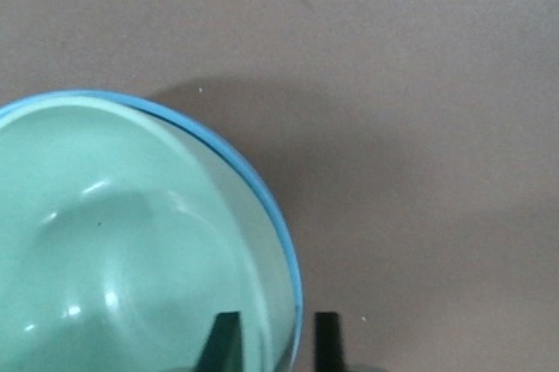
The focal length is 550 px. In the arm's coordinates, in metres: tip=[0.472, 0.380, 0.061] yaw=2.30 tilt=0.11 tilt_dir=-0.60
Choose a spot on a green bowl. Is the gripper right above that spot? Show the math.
Green bowl: at (85, 269)
Spot straight below the gripper: (276, 343)
Gap right in the image ≈ -0.078 m
Gap up in the image ≈ 0.008 m
Image right, in the arm's axes = (cos(yaw), sin(yaw)) = (cos(2.30), sin(2.30)) = (-0.666, 0.746)
Image up, in the arm's axes = (-sin(yaw), cos(yaw)) = (-0.746, -0.666)
Move = gap right × image right + gap up × image up = -0.078 × (-0.666, 0.746) + 0.008 × (-0.746, -0.666) = (0.046, -0.064) m
New position = tip + move = (0.472, 0.380) + (0.046, -0.064) = (0.518, 0.316) m
Distance to move = √(0.046² + (-0.064)²) = 0.079 m
Lined up (within 0.02 m)? 0.079 ≥ 0.02, so no
